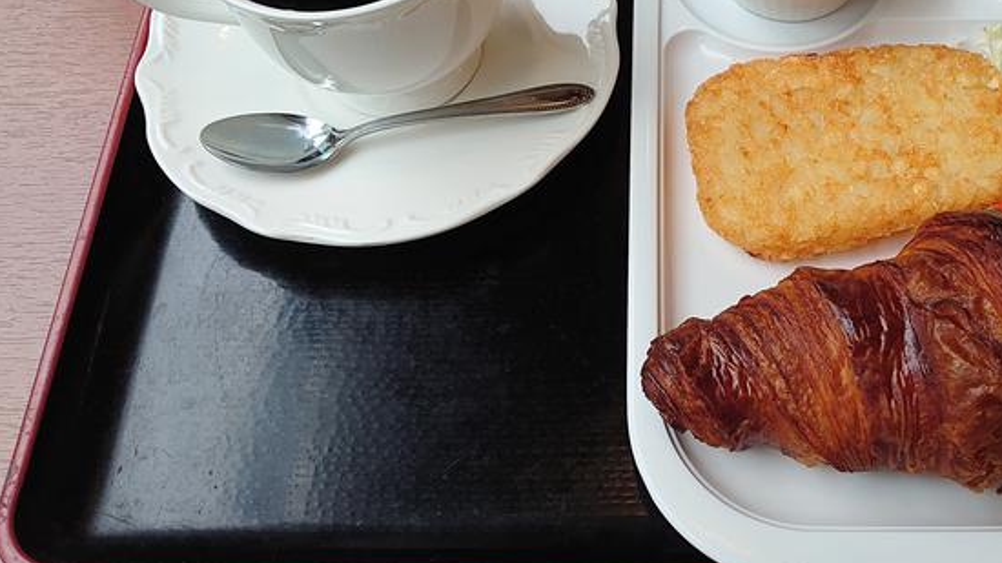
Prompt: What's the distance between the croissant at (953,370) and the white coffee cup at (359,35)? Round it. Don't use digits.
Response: nineteen centimetres

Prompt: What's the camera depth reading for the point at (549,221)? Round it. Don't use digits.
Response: forty-two centimetres

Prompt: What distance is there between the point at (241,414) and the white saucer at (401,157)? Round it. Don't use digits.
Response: nine centimetres

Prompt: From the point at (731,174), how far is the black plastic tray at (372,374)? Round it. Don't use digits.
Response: thirteen centimetres

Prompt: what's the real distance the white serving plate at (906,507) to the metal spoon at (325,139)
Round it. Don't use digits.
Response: twenty-one centimetres

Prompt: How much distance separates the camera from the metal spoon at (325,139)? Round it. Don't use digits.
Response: forty-one centimetres

